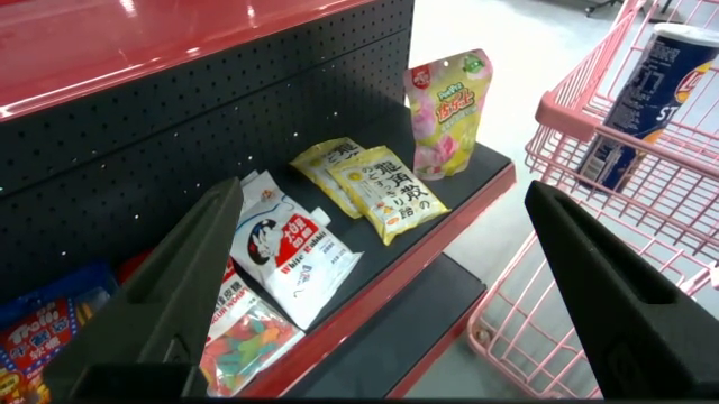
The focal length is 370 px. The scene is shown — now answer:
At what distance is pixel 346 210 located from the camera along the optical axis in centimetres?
60.5

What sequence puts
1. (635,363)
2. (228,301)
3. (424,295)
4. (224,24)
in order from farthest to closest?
(424,295) → (228,301) → (224,24) → (635,363)

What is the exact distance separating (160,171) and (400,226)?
14.31 inches

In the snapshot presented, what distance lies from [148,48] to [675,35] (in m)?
0.507

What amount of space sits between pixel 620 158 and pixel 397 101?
18.31 inches

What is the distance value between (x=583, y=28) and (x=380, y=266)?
3033 mm

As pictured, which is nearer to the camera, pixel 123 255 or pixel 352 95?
pixel 123 255

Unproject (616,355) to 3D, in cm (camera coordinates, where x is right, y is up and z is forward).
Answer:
(6.0, -3.3, 8.5)

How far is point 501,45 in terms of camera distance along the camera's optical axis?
2.474 metres

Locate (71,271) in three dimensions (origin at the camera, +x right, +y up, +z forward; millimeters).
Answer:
(-394, -82, 504)

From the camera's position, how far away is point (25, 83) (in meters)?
0.144

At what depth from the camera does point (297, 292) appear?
19.15 inches

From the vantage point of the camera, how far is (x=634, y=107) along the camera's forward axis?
17.38 inches

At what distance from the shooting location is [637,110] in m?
0.440

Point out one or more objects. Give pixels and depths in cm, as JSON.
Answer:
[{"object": "blue can", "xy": [651, 107], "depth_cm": 43.1}]

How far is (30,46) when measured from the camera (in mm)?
143

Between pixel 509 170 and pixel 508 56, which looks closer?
pixel 509 170

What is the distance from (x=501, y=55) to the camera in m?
2.375
